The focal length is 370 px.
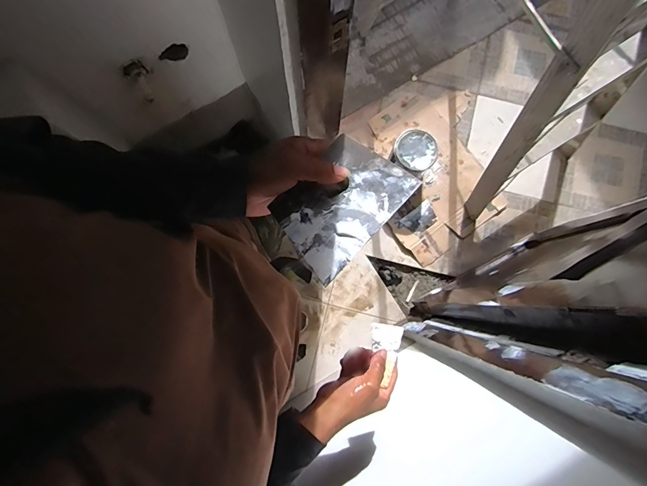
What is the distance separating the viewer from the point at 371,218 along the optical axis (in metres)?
0.38

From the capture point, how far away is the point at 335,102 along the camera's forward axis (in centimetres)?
88.1

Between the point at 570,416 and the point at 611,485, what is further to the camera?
the point at 570,416

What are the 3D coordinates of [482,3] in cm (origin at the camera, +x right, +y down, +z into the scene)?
(80.7, -121.2, 188.4)

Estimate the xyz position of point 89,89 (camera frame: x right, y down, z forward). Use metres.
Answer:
(-0.629, -0.413, 1.001)

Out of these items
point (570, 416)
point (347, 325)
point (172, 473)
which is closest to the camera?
point (172, 473)

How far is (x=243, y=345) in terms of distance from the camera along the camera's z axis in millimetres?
330

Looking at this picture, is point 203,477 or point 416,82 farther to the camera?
point 416,82

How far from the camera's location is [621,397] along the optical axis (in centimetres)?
36.9

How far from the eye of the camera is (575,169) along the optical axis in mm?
1713

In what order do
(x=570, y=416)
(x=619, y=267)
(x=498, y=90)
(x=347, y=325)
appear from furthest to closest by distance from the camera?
(x=498, y=90) → (x=347, y=325) → (x=619, y=267) → (x=570, y=416)

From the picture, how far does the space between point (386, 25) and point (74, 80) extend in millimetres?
1429

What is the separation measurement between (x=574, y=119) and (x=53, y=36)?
5.402 feet

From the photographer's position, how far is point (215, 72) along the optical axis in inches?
48.25

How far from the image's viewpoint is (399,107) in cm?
173.1

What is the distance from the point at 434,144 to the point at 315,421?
1208 millimetres

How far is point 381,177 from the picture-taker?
390 millimetres

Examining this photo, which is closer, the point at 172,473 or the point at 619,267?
the point at 172,473

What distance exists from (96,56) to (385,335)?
3.239 feet

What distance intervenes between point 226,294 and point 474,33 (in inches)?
79.90

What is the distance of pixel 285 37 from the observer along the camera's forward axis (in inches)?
25.24

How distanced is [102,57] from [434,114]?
4.333ft

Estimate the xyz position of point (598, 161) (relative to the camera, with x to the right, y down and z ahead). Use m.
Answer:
(1.261, -0.374, 1.706)
